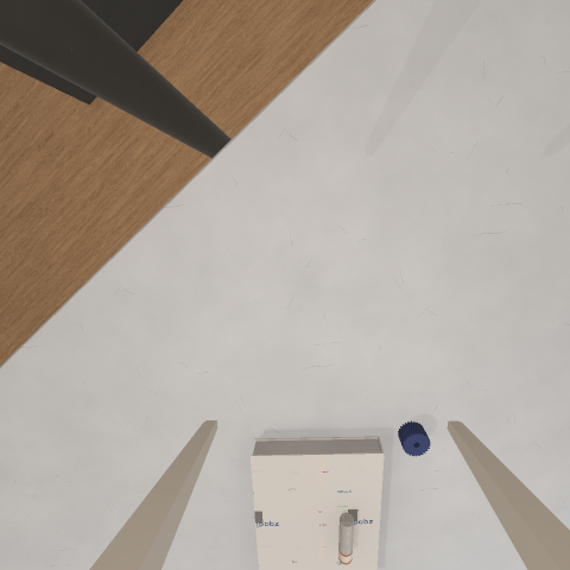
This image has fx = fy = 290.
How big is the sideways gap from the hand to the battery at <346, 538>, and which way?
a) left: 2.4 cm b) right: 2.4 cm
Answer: b
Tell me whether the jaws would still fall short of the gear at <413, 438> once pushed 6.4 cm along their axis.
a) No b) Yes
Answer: b
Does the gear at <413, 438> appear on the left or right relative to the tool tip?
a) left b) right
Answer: b
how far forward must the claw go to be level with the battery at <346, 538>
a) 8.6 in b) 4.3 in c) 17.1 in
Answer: b
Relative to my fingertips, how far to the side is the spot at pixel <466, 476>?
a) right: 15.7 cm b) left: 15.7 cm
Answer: a
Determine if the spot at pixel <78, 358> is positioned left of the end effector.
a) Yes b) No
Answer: a
